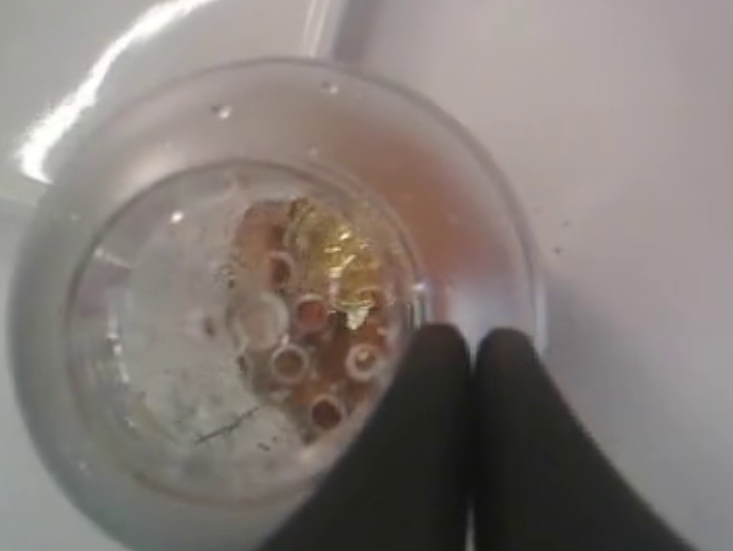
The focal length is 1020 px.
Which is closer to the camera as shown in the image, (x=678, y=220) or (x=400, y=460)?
(x=400, y=460)

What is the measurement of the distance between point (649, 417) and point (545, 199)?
76mm

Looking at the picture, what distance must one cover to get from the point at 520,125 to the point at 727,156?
0.068m

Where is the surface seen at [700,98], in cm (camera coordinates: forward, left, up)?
(32.3, -10.9, 5.7)

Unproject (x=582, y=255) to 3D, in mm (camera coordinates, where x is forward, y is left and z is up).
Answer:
(328, -70, 6)

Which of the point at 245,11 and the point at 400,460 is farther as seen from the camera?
the point at 245,11

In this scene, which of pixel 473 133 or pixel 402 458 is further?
pixel 473 133

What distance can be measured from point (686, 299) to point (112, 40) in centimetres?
21.0

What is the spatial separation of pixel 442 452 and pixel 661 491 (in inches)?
10.03

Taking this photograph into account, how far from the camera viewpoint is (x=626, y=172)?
32.6cm

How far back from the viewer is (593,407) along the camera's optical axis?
0.328m

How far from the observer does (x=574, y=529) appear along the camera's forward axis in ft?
0.256

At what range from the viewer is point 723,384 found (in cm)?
32.1

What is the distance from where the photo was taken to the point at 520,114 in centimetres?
33.2

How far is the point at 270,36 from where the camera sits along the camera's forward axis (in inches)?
13.51

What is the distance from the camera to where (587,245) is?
328 millimetres

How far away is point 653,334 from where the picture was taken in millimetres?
325

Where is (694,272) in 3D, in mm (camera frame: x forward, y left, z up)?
(323, -105, 1)

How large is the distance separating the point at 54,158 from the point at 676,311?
213mm

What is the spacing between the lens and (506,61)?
332 millimetres

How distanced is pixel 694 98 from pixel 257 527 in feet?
0.738
